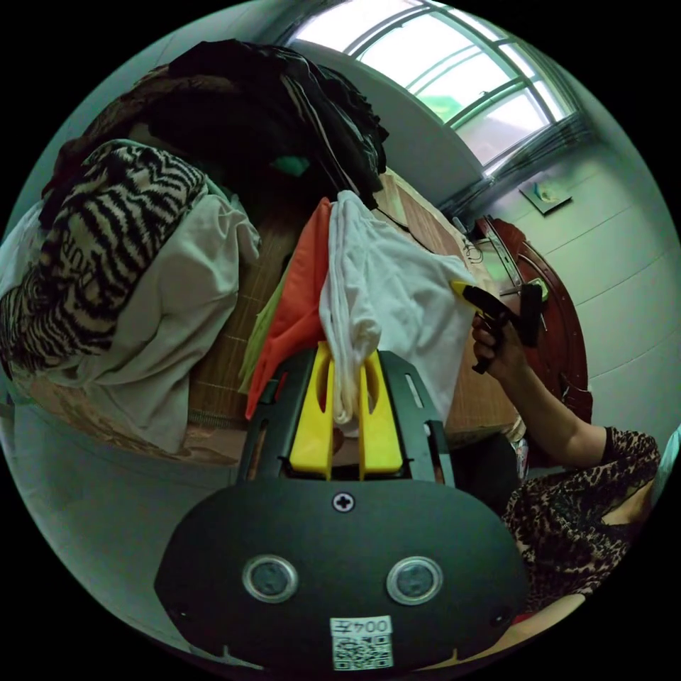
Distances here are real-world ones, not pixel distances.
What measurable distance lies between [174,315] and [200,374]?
84mm

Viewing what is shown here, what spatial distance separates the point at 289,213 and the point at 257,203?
0.285 ft

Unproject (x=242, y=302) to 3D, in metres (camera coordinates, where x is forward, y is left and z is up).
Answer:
(0.290, 0.157, 0.070)

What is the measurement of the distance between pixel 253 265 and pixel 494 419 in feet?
3.487

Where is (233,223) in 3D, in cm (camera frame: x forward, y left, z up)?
(21.5, 14.5, 16.6)

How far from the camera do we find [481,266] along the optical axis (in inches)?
61.71

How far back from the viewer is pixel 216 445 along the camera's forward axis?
23.4 cm

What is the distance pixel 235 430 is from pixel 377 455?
235mm

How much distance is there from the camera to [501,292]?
4.799ft

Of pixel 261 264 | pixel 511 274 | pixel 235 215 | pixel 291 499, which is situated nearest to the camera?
pixel 291 499

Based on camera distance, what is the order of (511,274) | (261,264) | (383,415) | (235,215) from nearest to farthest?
1. (383,415)
2. (235,215)
3. (261,264)
4. (511,274)

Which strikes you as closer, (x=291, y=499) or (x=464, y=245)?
(x=291, y=499)

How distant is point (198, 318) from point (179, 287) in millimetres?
45

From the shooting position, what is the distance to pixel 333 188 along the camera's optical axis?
16.49 inches

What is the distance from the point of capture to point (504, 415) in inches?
32.97

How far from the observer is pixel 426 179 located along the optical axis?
71.30 inches

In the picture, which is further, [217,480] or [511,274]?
[511,274]

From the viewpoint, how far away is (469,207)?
78.33 inches

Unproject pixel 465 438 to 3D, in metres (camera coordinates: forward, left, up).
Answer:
(0.608, -0.450, -0.330)

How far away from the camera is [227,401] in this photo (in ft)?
0.763

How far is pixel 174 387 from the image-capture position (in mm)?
185

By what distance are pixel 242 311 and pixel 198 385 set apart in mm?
129

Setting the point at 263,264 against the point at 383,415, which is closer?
the point at 383,415
